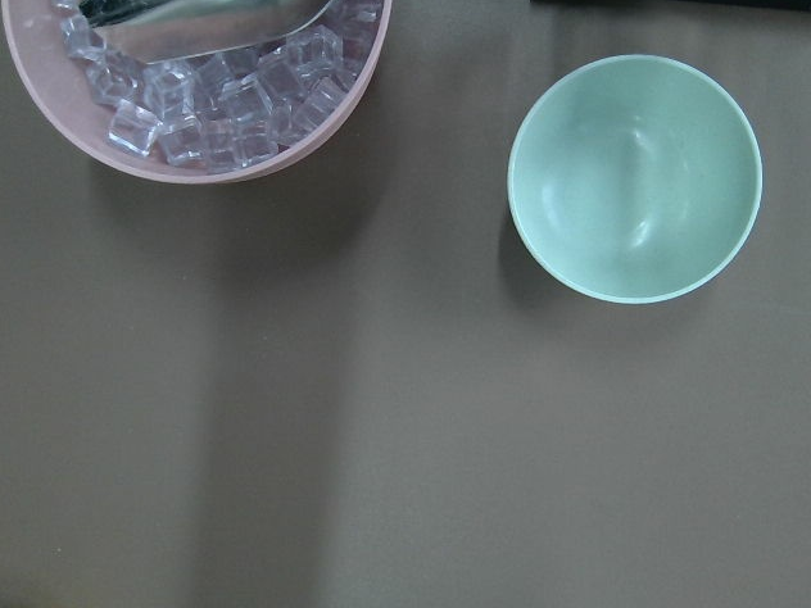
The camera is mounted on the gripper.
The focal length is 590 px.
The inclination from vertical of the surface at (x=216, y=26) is 45°.
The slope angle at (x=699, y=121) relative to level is 66°.
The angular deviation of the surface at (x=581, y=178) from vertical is 87°.
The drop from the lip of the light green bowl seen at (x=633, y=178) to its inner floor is 49 mm.
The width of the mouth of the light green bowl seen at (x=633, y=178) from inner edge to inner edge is 129 mm.
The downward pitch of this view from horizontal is 88°.
